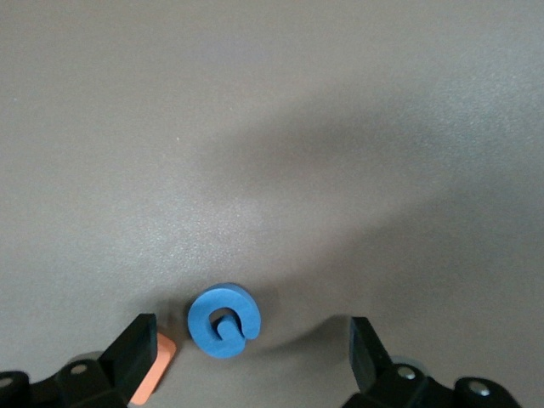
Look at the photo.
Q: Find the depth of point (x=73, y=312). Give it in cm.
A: Point (x=73, y=312) sits about 16.0cm away.
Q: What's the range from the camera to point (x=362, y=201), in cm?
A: The depth is 15.0cm.
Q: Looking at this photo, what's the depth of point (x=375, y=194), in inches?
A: 5.9in or so.
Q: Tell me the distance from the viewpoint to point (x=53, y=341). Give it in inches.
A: Roughly 6.4in from the viewpoint.
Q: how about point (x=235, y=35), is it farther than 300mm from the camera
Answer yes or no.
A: No
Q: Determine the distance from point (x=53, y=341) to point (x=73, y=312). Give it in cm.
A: It's about 1.8cm.
